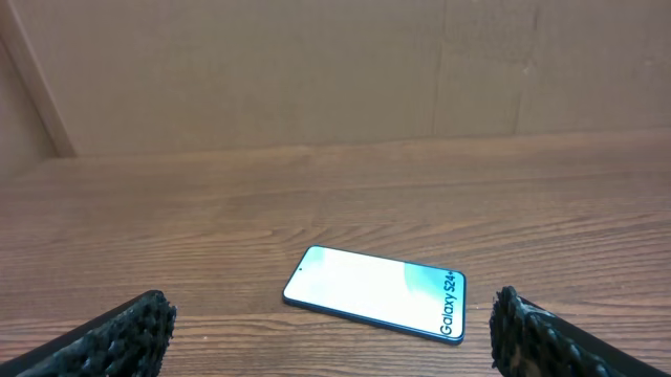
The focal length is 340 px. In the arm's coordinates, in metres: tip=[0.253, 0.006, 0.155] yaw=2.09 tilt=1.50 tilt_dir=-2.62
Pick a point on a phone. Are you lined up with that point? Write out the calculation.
Phone: pixel (394, 294)
Where the gripper would land if it went straight down: below the image
Gap right in the image: about 0.044 m
Gap up in the image: about 0.146 m
Image right, in the arm's axes = (cos(yaw), sin(yaw)) = (cos(2.09), sin(2.09)) = (-0.496, 0.868)
Image up, in the arm's axes = (-sin(yaw), cos(yaw)) = (-0.868, -0.496)
Move = gap right * image right + gap up * image up = 0.044 * (-0.496, 0.868) + 0.146 * (-0.868, -0.496) = (-0.149, -0.034) m
New position = tip + move = (0.253, 0.006) + (-0.149, -0.034) = (0.104, -0.028) m
Distance to move = sqrt((-0.149)^2 + (-0.034)^2) = 0.153 m
Lined up (within 0.02 m)? 0.153 >= 0.02, so no
